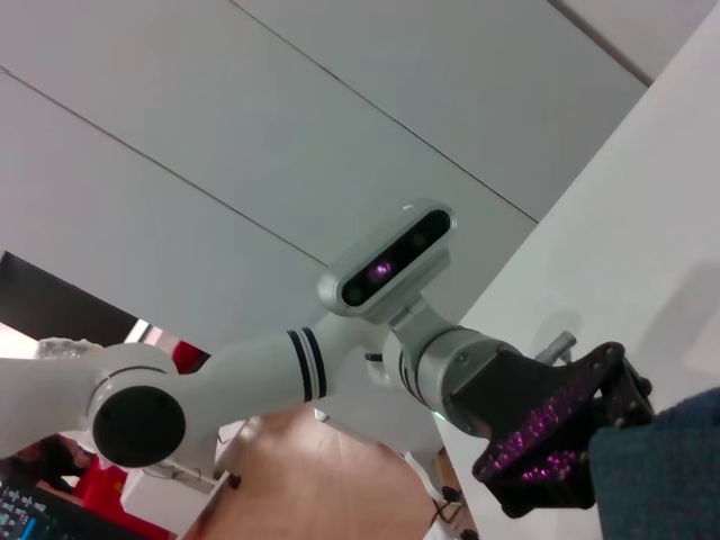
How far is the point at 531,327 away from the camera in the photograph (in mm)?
715

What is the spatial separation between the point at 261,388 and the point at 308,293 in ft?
3.097

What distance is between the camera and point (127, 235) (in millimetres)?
1347

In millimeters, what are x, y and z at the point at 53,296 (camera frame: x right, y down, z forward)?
(-1349, 97, 2953)

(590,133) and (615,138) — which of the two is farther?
(590,133)

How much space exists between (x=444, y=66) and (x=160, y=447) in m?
0.987

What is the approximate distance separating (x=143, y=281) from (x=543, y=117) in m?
0.871

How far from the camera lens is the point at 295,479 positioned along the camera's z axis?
2987 millimetres

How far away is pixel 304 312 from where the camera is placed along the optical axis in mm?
1489

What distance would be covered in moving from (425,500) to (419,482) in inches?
3.62

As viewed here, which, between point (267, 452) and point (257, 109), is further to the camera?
point (267, 452)

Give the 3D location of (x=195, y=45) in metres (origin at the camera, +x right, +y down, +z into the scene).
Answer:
(-0.303, -0.403, 1.210)

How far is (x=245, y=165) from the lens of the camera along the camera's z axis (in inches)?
51.97

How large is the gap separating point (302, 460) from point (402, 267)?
109.85 inches

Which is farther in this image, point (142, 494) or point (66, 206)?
point (142, 494)

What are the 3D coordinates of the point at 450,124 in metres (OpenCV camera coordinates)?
(0.163, -0.293, 1.335)

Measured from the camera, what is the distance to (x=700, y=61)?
2.415ft

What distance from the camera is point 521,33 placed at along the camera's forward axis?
126.4cm

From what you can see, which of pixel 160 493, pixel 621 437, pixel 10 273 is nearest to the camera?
pixel 621 437

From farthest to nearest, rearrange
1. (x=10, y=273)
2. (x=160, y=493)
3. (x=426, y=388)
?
(x=160, y=493) > (x=10, y=273) > (x=426, y=388)

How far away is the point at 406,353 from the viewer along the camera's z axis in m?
0.436

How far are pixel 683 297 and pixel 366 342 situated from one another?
26.2cm

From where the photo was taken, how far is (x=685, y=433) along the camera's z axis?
20.4 cm
